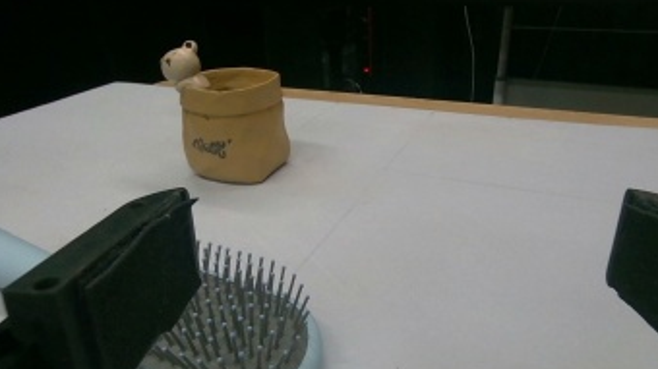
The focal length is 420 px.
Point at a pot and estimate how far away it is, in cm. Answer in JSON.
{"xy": [233, 126], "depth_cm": 30.7}
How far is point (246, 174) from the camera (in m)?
0.33
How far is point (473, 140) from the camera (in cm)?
38.7
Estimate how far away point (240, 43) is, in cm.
151.1
